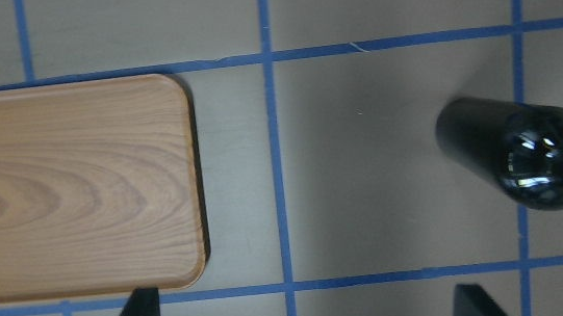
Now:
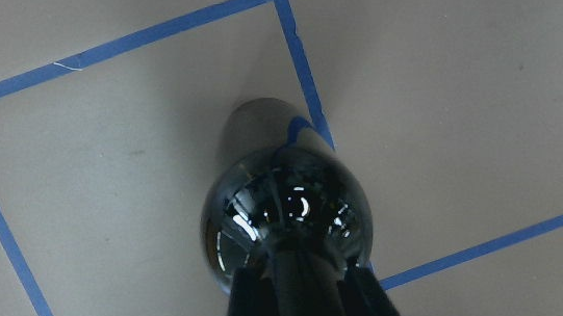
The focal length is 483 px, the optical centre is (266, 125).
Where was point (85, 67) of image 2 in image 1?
[370, 50]
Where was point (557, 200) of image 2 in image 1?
out of view
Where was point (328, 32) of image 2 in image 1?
[544, 65]
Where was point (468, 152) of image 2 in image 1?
out of view
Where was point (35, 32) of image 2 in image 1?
[345, 20]
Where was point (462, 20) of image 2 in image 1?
out of view
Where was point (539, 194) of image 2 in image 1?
out of view
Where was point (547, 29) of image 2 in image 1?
out of view
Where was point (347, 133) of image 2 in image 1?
hidden
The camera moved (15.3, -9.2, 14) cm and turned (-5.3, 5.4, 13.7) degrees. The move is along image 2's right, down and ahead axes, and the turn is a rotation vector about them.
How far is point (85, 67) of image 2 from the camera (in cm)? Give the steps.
Same point in image 1: (370, 50)
Lens distortion: small
With the camera's turn undone = (370, 50) rotated by (5.3, -5.4, -13.7) degrees = (299, -12)
Disparity in x = 299 - 85 = 214 px
Pixels from centre = 299 - 266 = 33 px
Depth = (focal length * move right - pixels from centre * move ahead) / disparity = (483 * 15.3 - 33 * 14) / 214 = (7389.9 - 462) / 214 = 6927.9 / 214 = 32.4 cm
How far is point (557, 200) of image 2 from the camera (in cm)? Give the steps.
Same point in image 1: out of view, so can't triangulate
Estimated depth ≈ 37.4 cm
